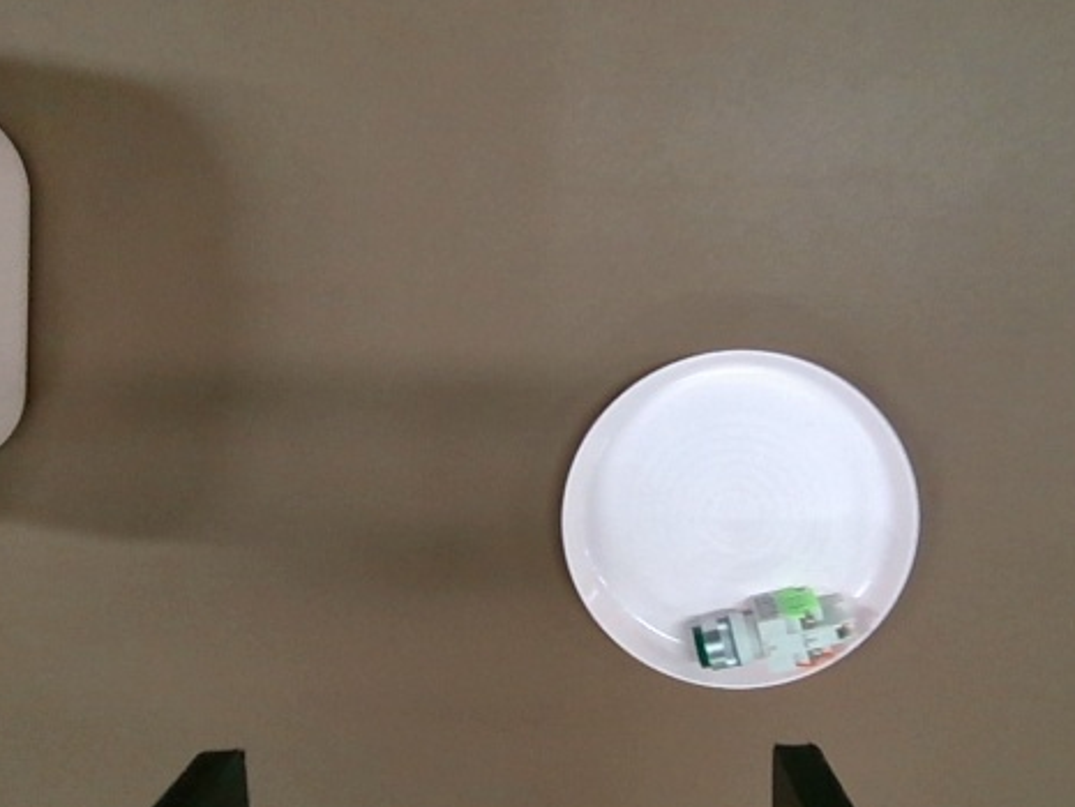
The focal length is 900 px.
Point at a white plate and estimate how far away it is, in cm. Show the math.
Pixel: (741, 476)
Edge pixels: (564, 519), (916, 519)
Size in the image = 916 - 564 = 352 px
Physical size ≈ 18.4 cm
Depth = focal length * physical size / size in the image = 900 * 18.4 / 352 = 47.0 cm
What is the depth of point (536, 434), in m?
0.487
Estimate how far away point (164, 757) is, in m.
0.547
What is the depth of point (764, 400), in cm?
46.8
